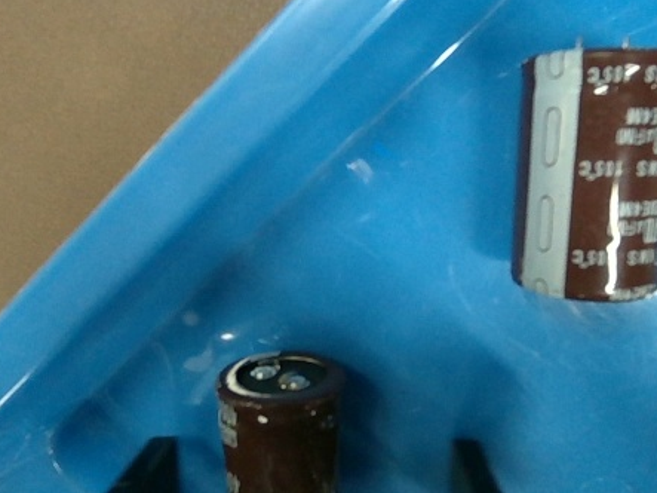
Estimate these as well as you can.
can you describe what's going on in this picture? a shiny blue plastic tray sits on a plain brown surface, with brown cylindrical capacitors inside it. one near the bottom stands with its terminals facing up, and another at the right edge shows a pale stripe and white printing. dark gripper tips poke in at the bottom of the view.
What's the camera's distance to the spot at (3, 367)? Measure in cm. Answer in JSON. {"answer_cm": 12.3}
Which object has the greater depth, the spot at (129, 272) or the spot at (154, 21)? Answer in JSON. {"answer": "spot at (154, 21)"}
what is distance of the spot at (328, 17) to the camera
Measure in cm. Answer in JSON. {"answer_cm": 10.1}
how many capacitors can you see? there are two capacitors in view.
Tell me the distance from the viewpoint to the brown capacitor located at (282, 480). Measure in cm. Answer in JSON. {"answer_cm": 12.2}
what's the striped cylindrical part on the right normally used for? storing electrical charge in a circuit
